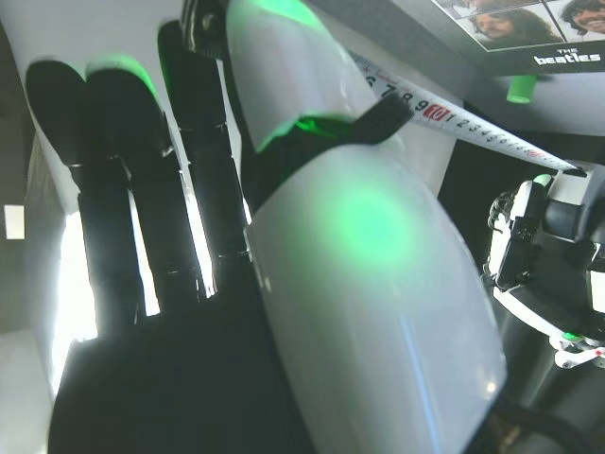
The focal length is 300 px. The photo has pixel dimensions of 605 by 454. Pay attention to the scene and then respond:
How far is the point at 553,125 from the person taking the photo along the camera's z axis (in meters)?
0.479

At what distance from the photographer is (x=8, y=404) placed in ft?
1.224
